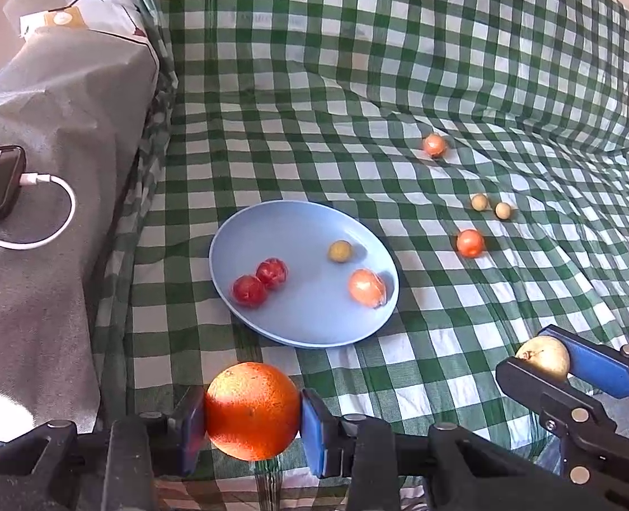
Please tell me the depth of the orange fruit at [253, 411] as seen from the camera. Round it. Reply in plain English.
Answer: I'd say 0.12 metres.
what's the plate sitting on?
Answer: a green and white checked cloth
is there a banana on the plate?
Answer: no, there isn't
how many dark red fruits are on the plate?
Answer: there are two dark red fruits on the plate.
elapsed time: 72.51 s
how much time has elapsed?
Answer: 72.51 seconds have elapsed.
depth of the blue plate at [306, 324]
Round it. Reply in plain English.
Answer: Around 0.39 metres.
